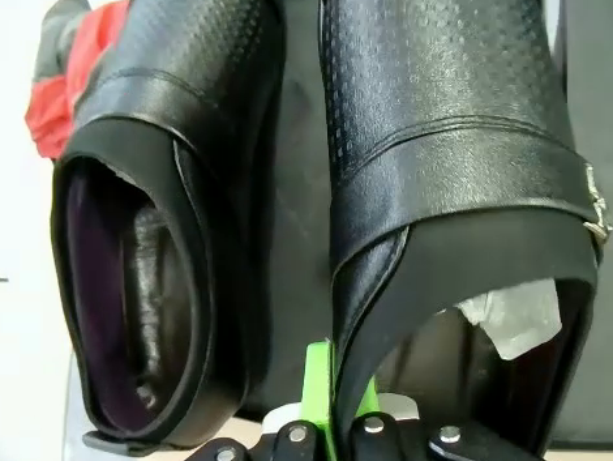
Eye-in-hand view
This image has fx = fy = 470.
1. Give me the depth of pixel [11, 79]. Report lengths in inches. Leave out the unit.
71.4
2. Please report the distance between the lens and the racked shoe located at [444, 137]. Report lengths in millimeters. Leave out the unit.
95
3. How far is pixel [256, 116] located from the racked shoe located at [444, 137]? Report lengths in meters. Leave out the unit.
0.120
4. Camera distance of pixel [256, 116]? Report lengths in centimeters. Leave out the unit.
20.0
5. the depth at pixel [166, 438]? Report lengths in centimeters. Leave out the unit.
15.3
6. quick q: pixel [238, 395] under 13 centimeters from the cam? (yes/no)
No.
